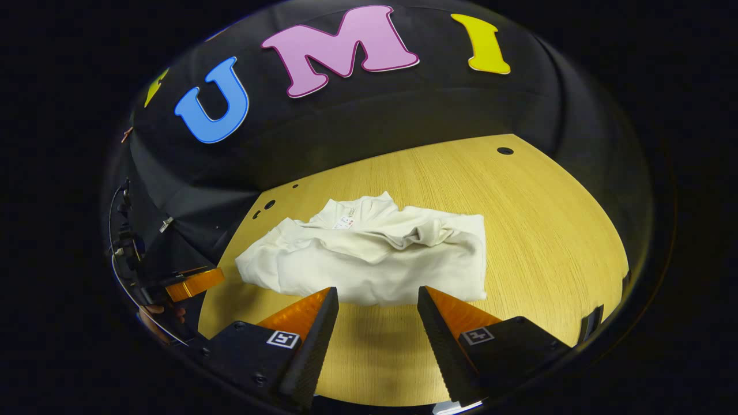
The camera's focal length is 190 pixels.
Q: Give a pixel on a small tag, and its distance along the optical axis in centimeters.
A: (344, 222), 40.9 centimetres
